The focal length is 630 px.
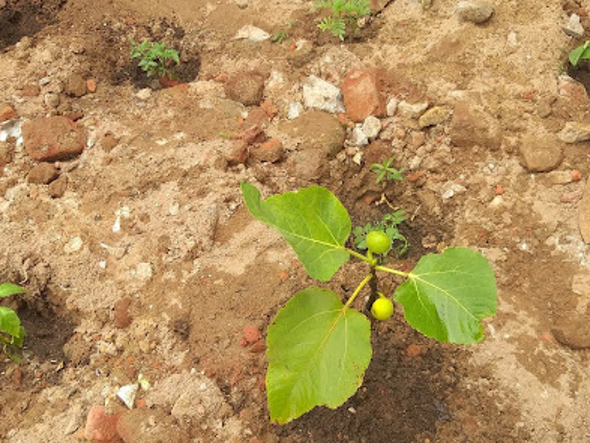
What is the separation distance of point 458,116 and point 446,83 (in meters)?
0.26

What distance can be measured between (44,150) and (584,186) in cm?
250

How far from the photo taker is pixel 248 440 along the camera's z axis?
2180 millimetres

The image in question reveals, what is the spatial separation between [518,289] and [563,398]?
19.4 inches

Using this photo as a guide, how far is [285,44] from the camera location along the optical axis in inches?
135

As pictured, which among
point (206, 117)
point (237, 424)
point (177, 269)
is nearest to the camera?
point (237, 424)

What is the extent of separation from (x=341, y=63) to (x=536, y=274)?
146cm

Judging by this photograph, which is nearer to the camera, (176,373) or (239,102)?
(176,373)

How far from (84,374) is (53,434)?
0.79ft

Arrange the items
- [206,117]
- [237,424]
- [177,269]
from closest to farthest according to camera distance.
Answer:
[237,424] < [177,269] < [206,117]

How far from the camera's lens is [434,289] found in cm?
170

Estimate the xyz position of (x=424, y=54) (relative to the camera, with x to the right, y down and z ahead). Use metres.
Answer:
(0.67, -0.87, 3.29)

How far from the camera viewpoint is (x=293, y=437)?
2.18 meters

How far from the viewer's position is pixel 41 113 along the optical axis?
323 cm

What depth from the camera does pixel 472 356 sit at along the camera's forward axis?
238 centimetres

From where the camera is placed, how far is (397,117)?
3.12 m

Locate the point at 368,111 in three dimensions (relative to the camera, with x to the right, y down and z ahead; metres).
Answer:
(0.36, -0.54, 3.11)

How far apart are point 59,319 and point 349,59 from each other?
6.17 ft

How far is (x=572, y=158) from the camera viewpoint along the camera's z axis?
113 inches

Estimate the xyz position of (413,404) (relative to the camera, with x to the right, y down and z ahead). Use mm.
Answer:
(430, 664, 2236)

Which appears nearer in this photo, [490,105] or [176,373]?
[176,373]

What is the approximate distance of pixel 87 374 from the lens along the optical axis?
242cm

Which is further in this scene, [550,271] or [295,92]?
[295,92]
